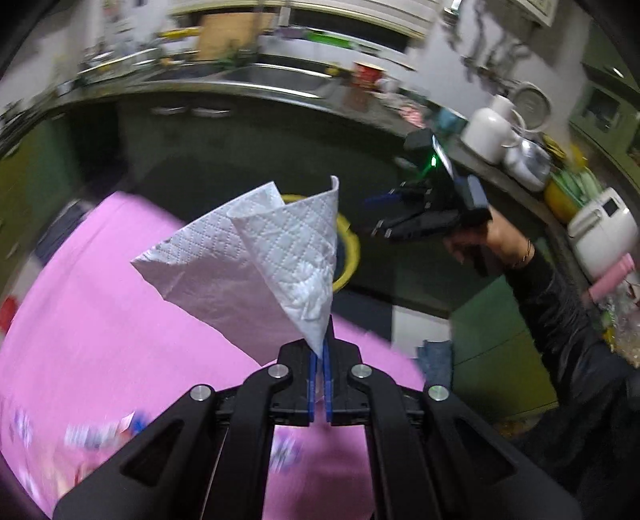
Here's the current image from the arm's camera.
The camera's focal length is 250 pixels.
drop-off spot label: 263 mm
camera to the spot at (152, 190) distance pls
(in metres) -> 0.93
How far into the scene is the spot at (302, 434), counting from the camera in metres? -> 0.22
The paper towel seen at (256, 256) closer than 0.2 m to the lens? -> yes
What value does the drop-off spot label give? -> 263 mm
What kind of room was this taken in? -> It was taken in a kitchen with a sink and a long curved-looking counter.
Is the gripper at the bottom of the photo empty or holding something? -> Holding something
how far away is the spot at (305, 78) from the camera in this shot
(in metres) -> 0.77
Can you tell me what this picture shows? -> A black gripper holds a white quilted paper sheet above a pink-covered table in a kitchen, while a person's arm at the right holds out another black device.
